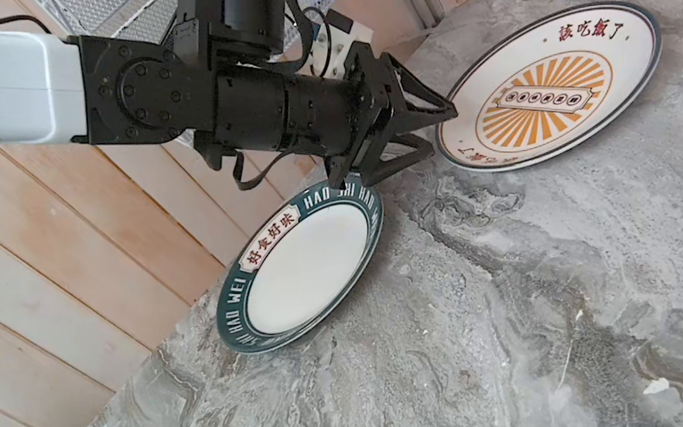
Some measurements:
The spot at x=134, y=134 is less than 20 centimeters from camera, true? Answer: no
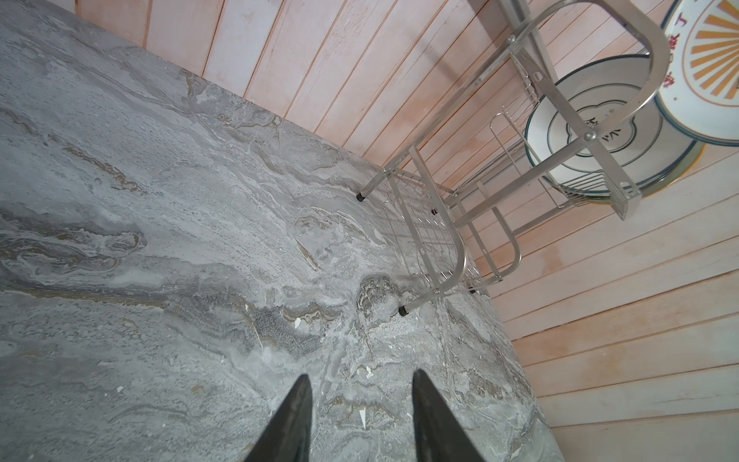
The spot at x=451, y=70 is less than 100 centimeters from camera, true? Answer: yes
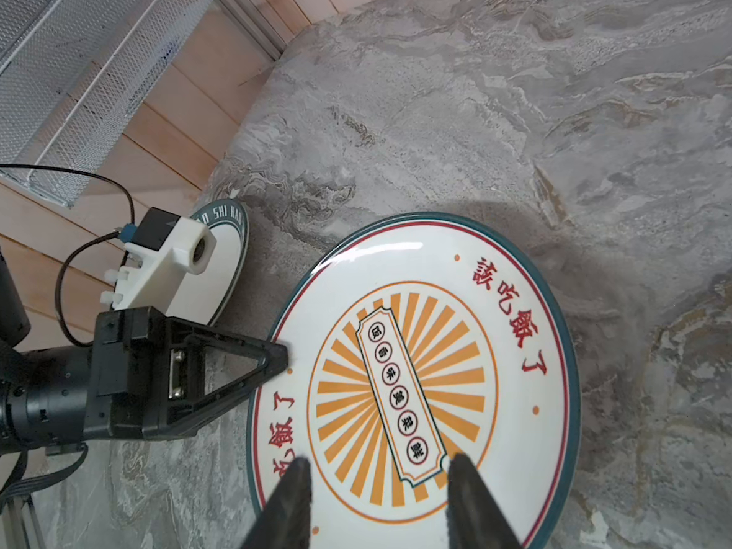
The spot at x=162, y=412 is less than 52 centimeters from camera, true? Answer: yes
